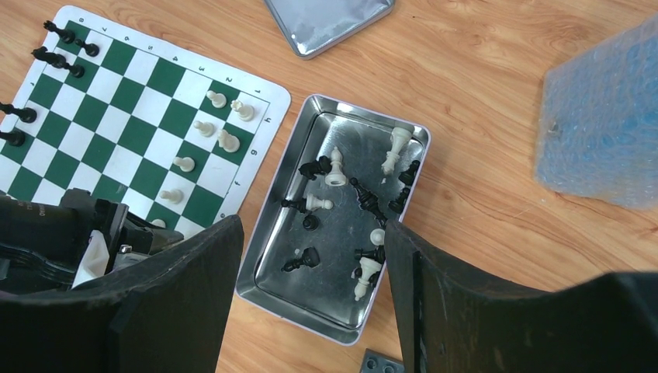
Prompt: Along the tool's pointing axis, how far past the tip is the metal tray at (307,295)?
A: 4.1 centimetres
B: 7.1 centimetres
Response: A

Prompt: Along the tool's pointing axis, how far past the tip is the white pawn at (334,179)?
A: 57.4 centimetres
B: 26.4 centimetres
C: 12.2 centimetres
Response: C

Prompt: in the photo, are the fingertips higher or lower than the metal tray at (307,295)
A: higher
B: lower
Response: A

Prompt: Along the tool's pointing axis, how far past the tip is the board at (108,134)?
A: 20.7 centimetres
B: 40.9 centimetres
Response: A

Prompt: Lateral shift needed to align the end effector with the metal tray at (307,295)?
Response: Left by 1.1 centimetres

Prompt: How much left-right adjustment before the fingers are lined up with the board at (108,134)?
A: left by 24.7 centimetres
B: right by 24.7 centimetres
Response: A

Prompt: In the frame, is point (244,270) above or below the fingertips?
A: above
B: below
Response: B

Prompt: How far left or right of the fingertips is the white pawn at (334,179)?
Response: Right by 1.4 centimetres

